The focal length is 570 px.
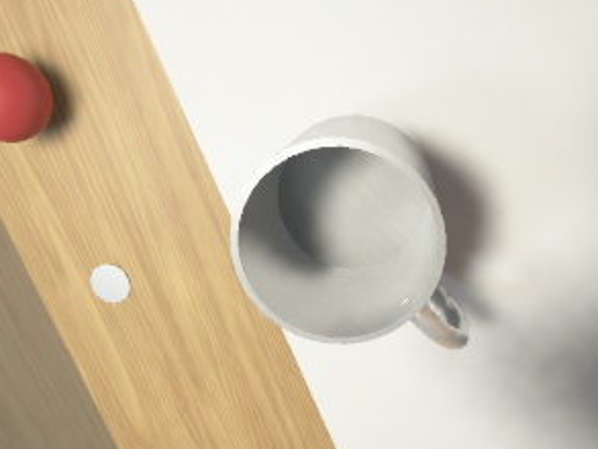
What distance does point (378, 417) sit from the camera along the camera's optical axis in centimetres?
33.0

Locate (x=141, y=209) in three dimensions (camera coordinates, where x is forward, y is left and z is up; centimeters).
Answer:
(31.8, 8.7, 0.7)

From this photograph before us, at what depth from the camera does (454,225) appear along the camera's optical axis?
294 millimetres

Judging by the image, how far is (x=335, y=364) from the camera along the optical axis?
325 millimetres

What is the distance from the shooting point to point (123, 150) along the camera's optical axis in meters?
0.311

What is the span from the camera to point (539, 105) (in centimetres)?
27.3

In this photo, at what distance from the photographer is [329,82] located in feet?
0.935

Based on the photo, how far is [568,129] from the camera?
0.273 m

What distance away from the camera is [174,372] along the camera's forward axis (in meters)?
0.344

